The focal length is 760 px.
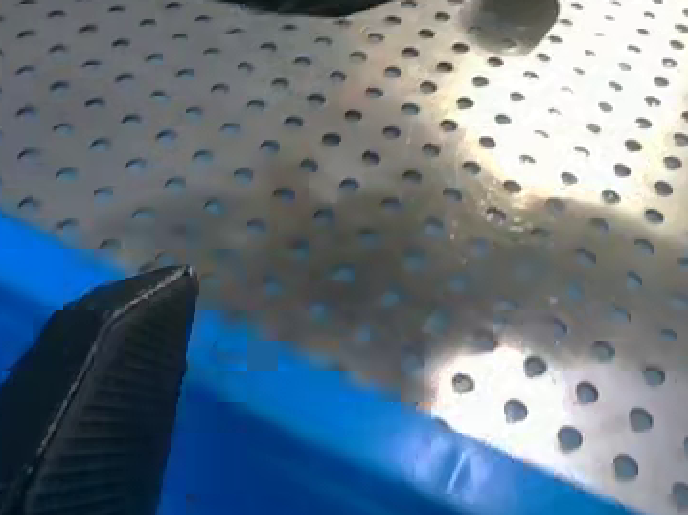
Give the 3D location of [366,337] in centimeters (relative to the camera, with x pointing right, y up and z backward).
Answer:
(0.7, -2.2, -21.0)

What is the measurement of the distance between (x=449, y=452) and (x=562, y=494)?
0.018 m

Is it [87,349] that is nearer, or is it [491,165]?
[87,349]

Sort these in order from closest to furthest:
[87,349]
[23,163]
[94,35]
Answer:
[87,349] → [23,163] → [94,35]

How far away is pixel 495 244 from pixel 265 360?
127 millimetres

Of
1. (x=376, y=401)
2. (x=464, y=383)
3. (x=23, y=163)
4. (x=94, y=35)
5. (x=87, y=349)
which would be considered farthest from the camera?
(x=94, y=35)

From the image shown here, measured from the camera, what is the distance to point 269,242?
9.02 inches

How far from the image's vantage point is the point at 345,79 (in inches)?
11.06

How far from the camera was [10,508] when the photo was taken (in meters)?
0.060

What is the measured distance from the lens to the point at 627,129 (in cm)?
27.8

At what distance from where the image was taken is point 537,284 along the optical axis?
22.7 centimetres

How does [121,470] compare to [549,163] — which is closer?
[121,470]

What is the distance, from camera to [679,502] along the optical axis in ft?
0.612

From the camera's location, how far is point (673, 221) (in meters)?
0.250

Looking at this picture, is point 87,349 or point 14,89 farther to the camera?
point 14,89

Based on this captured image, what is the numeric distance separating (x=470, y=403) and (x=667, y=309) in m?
0.073

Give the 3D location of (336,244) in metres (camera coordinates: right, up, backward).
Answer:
(-0.002, 0.004, -0.231)

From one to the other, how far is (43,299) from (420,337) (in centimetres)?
11.0

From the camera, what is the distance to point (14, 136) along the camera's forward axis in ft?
0.817

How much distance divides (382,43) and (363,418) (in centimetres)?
20.9

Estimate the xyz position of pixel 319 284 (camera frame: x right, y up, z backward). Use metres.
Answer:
(-0.007, -0.008, -0.221)

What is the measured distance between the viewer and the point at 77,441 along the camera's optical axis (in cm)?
7.0

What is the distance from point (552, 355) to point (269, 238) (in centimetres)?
9.0
